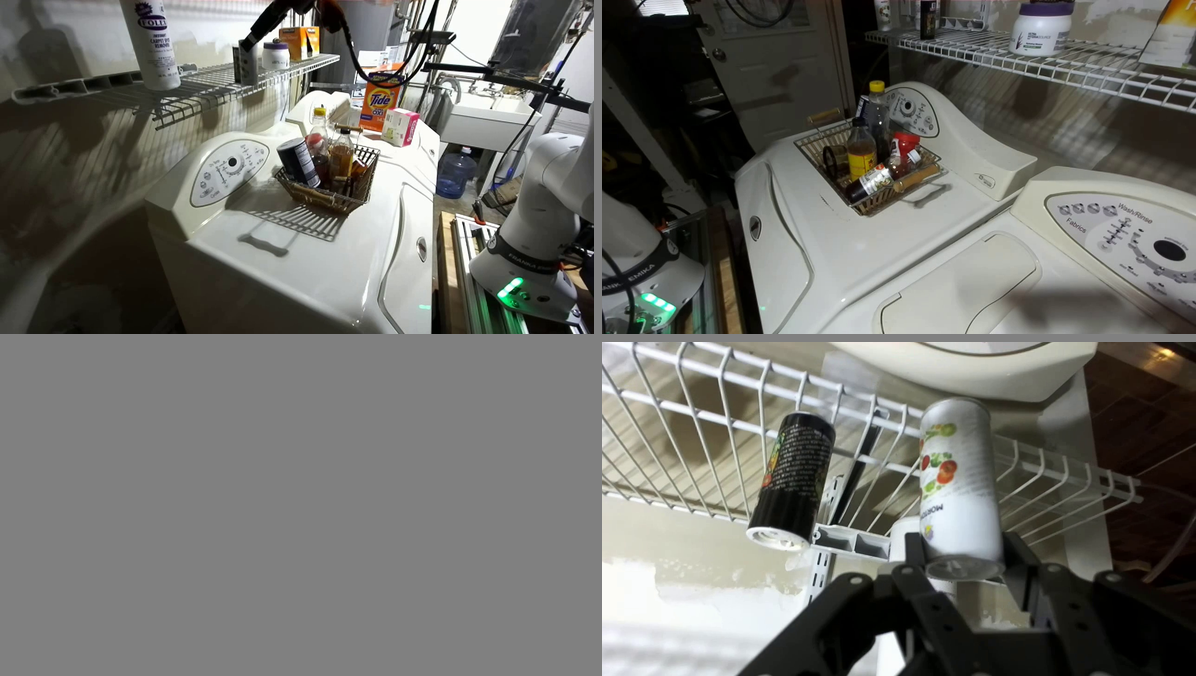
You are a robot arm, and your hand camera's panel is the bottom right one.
[request] Guess the length of the black can at pixel <797, 476>.
[reply] 10.0 centimeters
[request] Guess the length of the small white container at pixel <959, 476>.
[reply] 9.7 centimeters
[request] Can I get the width of the black can at pixel <797, 476>?
[reply] 3.9 centimeters
